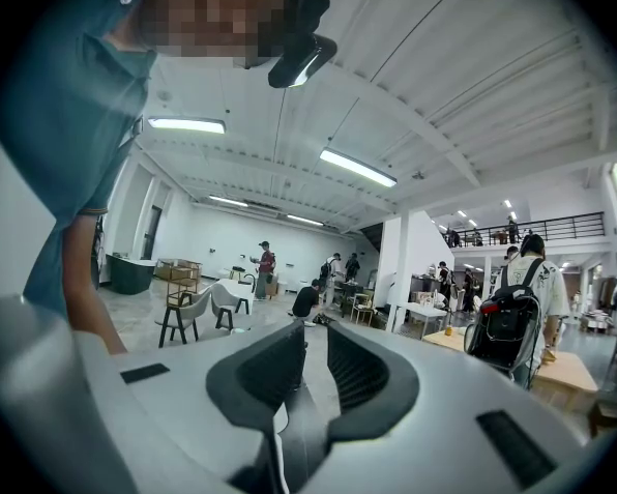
Question: What margin of depth does the surface at (329, 232) have over the surface at (315, 295)?
Answer: 1.9 meters

Question: How much distance separates the camera from the surface at (275, 213)?
Answer: 4.7 meters

Question: Answer this for the image: the surface at (369, 113) closer to the camera than the surface at (247, 216)? (Y/N)
Answer: Y

Question: Between the surface at (275, 213) and the surface at (352, 106), what's the distance?
Answer: 3.8 meters

Question: need distance the surface at (329, 232) to the surface at (315, 295)
Answer: 2.4 meters

Question: Kindly provide the distance between the surface at (378, 118) and the surface at (247, 216).
Answer: 4.3 meters

